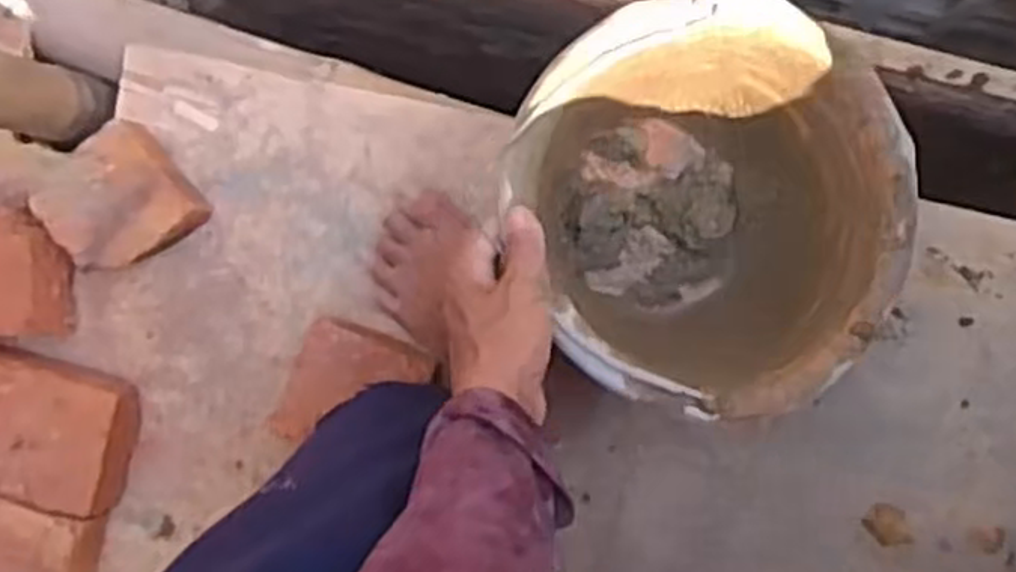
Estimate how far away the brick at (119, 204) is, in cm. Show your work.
Edges: (60, 250), (173, 159)
True span ≈ 11.3 cm
Span in pixels = √((173 - 60)² + (250 - 159)²) = 145 px
Focal length ≈ 1070 px
Distance = focal length × true span / span in pixels = 1070 × 11.3 / 145 = 83.4 cm
